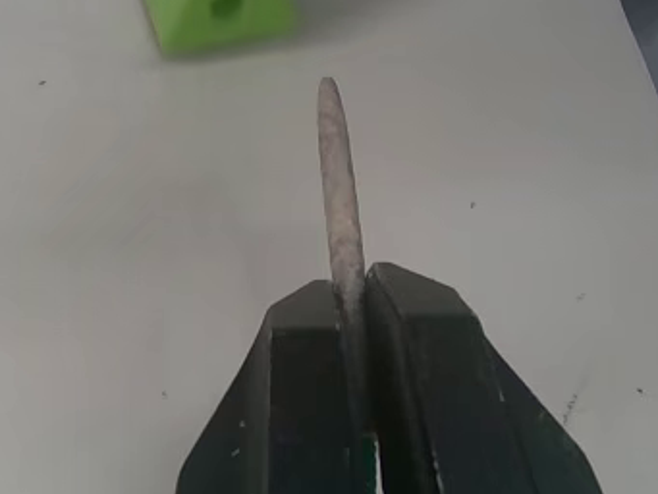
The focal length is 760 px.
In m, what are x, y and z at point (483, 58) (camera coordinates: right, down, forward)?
(0.035, -0.043, 0.174)

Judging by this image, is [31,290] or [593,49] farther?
[593,49]

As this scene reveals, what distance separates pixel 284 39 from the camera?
0.560 ft

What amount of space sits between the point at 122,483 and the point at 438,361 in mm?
70

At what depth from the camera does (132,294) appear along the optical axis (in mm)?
137

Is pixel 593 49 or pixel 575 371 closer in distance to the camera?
pixel 575 371

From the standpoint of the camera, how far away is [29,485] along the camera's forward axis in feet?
0.392

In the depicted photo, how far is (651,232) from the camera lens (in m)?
0.156

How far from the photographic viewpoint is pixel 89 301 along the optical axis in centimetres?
13.5

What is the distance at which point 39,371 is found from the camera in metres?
0.129

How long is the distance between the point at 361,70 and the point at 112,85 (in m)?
0.054

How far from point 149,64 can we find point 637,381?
0.117 m

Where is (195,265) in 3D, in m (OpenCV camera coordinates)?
(-0.025, 0.003, 0.141)

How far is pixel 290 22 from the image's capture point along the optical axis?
169 mm

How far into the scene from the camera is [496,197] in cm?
15.6

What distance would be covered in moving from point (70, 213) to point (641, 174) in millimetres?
117

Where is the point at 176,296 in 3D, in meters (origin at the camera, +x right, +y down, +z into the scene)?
(-0.028, 0.009, 0.138)

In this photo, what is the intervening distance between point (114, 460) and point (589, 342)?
8.7 cm

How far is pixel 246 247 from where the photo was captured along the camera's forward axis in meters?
0.144

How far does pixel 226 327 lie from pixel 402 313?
0.063m
